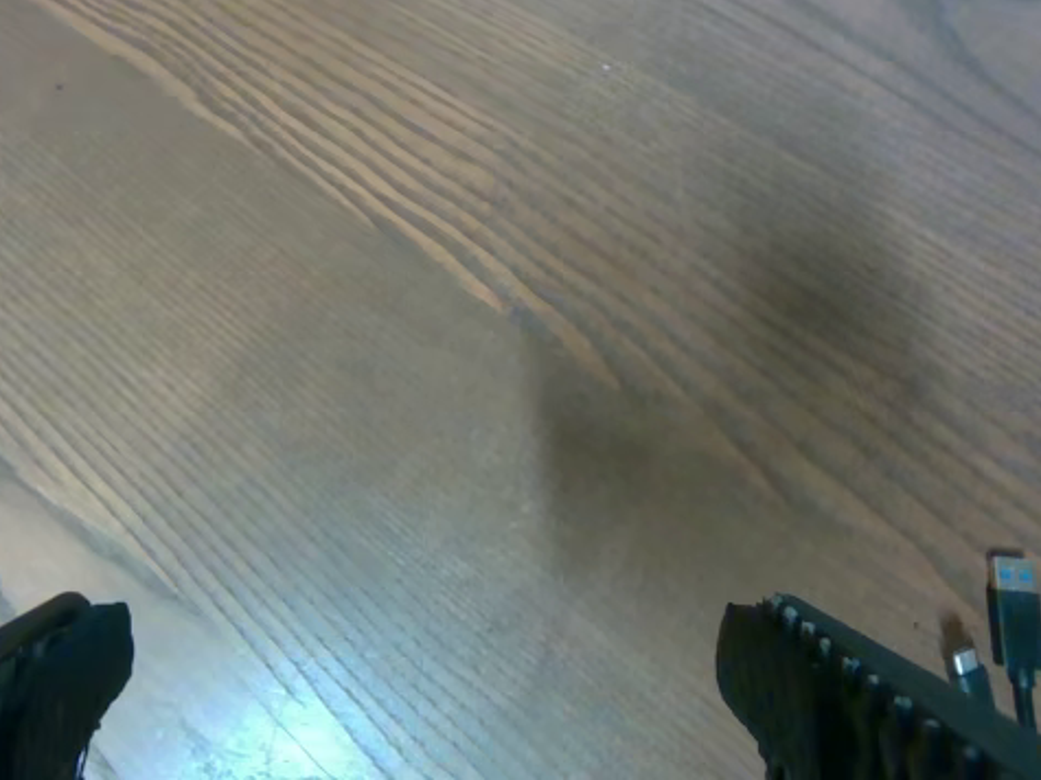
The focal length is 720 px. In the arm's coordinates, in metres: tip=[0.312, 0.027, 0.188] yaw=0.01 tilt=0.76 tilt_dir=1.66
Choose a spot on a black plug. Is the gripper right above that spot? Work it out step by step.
Black plug: at (1015, 597)
Where the gripper would land: (464, 616)
Error right in the image ≈ 0.207 m
Error up in the image ≈ 0.008 m
Image right, in the arm's axes = (cos(yaw), sin(yaw)) = (cos(0.01), sin(0.01)) = (1.000, 0.010)
Image up, in the arm's axes = (-sin(yaw), cos(yaw)) = (-0.010, 1.000)
Move = error right * image right + error up * image up = 0.207 * (1.000, 0.010) + 0.008 * (-0.010, 1.000) = (0.207, 0.010) m
New position = tip + move = (0.312, 0.027) + (0.207, 0.010) = (0.519, 0.037) m
Distance to move = sqrt(0.207^2 + 0.010^2) = 0.207 m
Lined up (within 0.02 m)? 0.207 >= 0.02, so no
